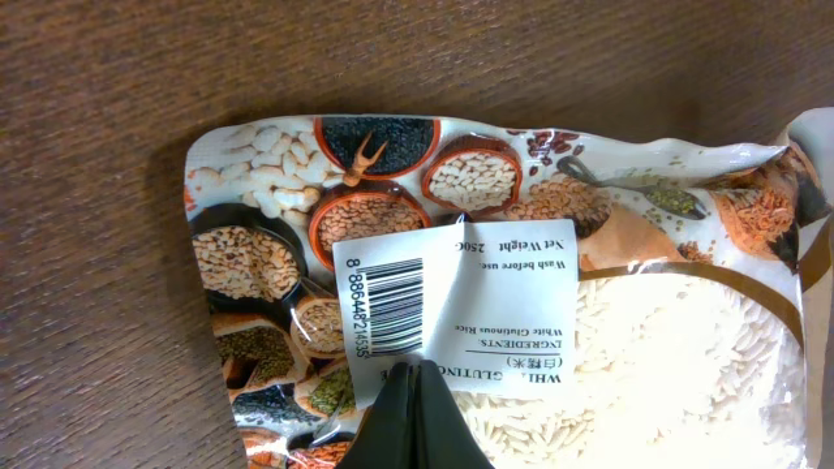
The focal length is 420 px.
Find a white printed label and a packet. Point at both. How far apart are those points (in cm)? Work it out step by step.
White printed label: at (459, 291), depth ≈ 8.8 cm
Packet: at (699, 219), depth ≈ 9.0 cm
Gap in the image plane ≈ 5.4 cm
Depth gap = 9.0 - 8.8 = 0.2 cm
Straight-line distance = √(gap in the image plane² + depth gap²) = √(5.4² + 0.2²) = 5.4 cm
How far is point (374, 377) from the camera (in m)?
0.090
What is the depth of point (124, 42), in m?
0.073
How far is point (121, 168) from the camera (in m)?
0.076
